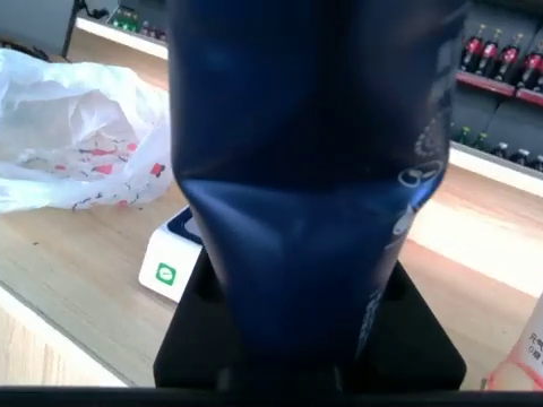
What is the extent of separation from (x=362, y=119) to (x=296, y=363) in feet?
0.144

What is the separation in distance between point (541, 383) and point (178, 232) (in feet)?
0.927

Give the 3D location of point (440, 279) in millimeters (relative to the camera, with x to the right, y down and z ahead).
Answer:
(220, 100, 488)

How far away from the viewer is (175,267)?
31.4 centimetres

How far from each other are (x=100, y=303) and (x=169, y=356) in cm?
26.9

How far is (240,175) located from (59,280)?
1.045 feet

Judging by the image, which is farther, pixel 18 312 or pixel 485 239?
pixel 485 239

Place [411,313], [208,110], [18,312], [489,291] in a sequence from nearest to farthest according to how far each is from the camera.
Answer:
[208,110]
[411,313]
[18,312]
[489,291]

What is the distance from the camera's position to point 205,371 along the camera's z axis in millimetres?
65

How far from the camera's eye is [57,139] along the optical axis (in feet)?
1.799

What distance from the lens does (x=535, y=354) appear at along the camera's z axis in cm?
24.7

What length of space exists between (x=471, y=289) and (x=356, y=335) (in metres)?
0.493

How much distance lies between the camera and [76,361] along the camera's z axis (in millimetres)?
257

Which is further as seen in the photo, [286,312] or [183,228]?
[183,228]

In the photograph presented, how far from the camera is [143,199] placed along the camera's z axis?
0.468 metres

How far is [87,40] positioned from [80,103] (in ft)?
1.072

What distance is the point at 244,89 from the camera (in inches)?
1.87

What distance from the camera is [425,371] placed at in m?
0.065

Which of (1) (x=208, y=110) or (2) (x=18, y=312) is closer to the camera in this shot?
(1) (x=208, y=110)

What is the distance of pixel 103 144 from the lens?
0.575m

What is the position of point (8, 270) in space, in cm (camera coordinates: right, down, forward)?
(-21.9, 5.6, 30.0)

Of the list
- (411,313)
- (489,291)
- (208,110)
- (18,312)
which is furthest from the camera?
(489,291)

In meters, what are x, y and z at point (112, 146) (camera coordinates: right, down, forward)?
(-0.247, -0.089, 0.568)
